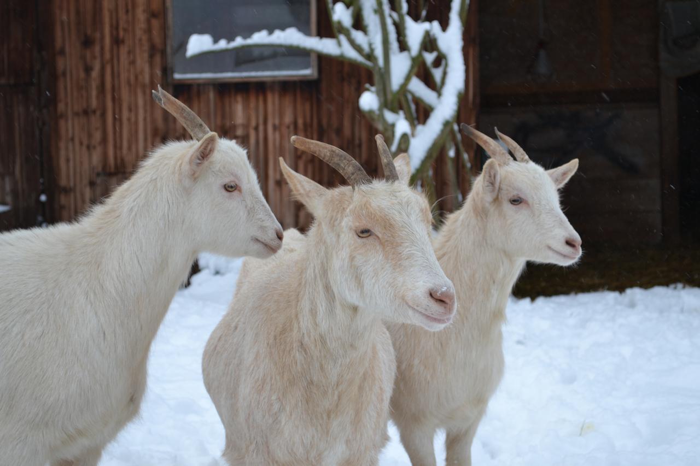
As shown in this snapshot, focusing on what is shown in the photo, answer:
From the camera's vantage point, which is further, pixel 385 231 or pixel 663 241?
pixel 663 241

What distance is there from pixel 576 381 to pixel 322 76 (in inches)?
202

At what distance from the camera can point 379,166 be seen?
881cm

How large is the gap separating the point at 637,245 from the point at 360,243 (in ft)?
32.9

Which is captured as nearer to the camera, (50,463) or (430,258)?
(430,258)

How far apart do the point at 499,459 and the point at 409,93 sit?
4902 millimetres

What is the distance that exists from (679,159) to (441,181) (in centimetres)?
705

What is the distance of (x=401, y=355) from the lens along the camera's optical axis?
12.3 ft

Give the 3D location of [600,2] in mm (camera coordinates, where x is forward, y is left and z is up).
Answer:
(11172, -4127, 3807)

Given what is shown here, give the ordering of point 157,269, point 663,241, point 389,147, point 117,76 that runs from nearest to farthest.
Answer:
point 157,269, point 389,147, point 117,76, point 663,241

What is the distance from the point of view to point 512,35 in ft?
40.0

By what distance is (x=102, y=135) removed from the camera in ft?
30.4

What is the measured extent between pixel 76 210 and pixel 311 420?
24.9ft

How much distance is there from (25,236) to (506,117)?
1042 centimetres

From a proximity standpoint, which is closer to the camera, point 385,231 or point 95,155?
point 385,231

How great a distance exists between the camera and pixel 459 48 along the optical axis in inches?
281

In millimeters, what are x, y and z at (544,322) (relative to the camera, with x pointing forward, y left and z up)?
(7133, -2053, -939)

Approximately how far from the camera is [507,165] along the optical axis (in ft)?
13.2

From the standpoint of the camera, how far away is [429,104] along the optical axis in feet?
25.2

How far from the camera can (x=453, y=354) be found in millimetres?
3682

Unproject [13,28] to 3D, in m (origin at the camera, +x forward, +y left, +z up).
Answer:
(9.53, 4.73, 2.89)

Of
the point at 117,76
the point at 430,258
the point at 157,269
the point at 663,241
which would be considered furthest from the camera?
the point at 663,241

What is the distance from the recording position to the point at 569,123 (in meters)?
12.4
